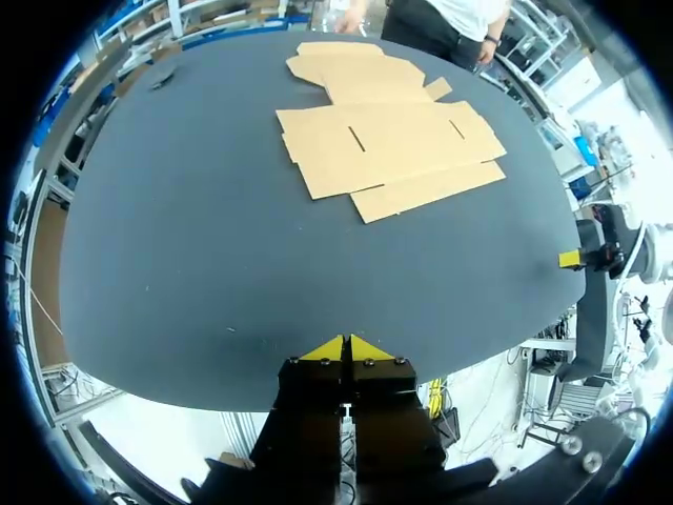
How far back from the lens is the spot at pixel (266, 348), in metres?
0.179
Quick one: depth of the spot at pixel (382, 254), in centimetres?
22.0
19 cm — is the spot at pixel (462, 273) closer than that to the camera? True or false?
False
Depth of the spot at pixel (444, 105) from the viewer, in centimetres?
30.7
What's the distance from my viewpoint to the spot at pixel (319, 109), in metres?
0.244
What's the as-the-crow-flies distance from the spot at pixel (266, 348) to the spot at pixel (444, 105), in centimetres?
46.2
